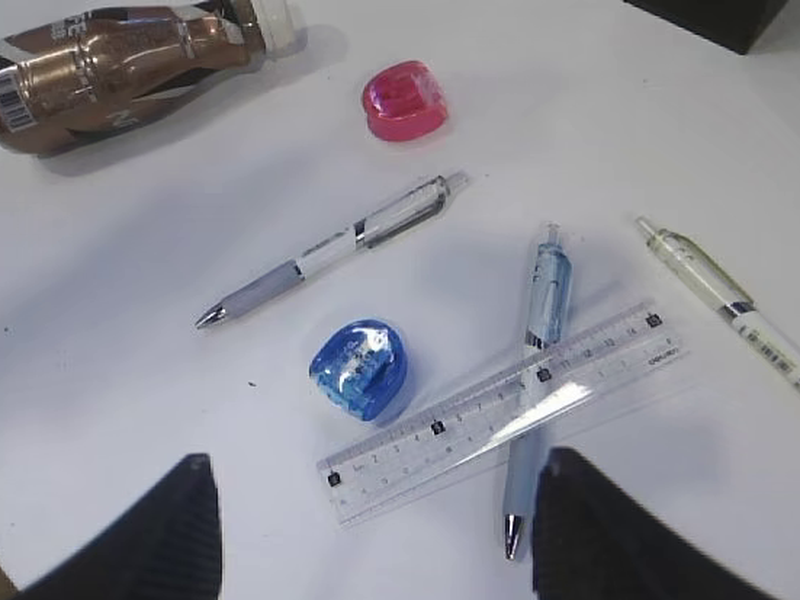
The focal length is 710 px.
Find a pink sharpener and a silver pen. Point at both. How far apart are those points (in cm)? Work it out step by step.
Pink sharpener: pixel (402, 100), depth ≈ 36.2 cm
Silver pen: pixel (429, 199), depth ≈ 34.5 cm
Offset in the image plane ≈ 5.4 cm
Depth offset = 36.2 - 34.5 = 1.7 cm
Total distance = sqrt(offset in the image plane^2 + depth offset^2) = sqrt(5.4^2 + 1.7^2) = 5.7 cm
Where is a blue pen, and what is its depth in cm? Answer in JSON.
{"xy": [552, 279], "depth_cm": 31.8}
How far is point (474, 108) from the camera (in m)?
0.37
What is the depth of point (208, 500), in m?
0.11
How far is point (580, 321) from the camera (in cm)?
31.7
